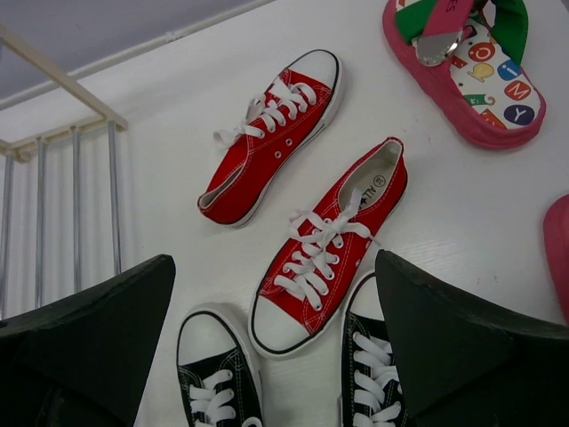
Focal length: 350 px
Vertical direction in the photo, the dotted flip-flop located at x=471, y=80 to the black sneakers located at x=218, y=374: down.
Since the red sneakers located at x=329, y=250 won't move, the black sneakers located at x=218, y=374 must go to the right in the image to meet it.
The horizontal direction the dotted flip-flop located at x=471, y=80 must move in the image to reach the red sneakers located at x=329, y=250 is left.
